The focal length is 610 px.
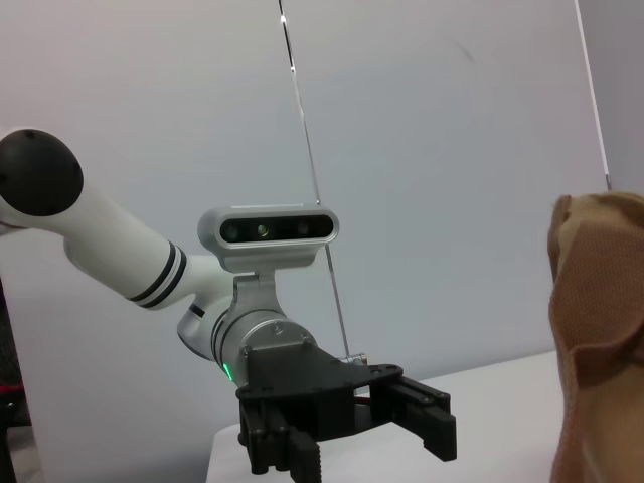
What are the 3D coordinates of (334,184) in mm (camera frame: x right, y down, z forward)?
(9, -83, 862)

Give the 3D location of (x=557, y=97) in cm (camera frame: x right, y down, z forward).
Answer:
(32.8, -20.9, 87.9)

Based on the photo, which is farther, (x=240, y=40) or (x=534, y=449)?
(x=240, y=40)

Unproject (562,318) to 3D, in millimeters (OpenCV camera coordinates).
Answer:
(137, 44, 358)

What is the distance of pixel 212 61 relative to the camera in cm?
83.5

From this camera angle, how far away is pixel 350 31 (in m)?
0.85

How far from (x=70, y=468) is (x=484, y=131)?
0.75 metres

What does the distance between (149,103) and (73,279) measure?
0.26 metres

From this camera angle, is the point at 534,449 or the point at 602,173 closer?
the point at 534,449

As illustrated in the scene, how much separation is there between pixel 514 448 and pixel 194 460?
45.4 cm

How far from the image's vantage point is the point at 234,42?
0.84 m

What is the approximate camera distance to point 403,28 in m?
0.85

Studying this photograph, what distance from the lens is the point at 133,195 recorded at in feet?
2.75

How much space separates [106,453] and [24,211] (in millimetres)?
517

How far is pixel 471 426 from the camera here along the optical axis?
28.34 inches

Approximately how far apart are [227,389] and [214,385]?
0.063 ft

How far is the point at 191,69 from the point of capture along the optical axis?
83.4cm

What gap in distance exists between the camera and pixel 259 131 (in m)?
0.85

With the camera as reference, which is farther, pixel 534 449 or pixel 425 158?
pixel 425 158

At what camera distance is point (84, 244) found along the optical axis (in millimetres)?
510

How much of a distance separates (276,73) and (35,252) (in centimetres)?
40.7
